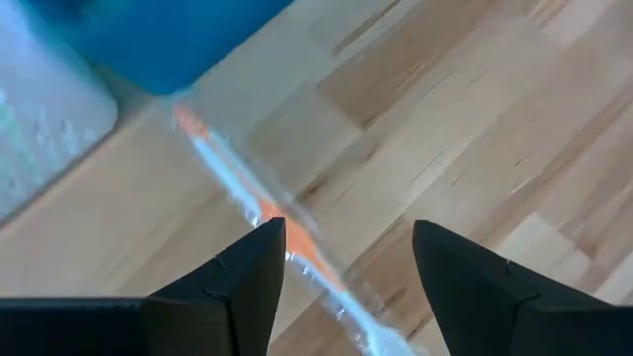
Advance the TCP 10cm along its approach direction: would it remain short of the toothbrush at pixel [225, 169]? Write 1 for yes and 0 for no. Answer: 0
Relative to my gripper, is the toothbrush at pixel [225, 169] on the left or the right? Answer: left
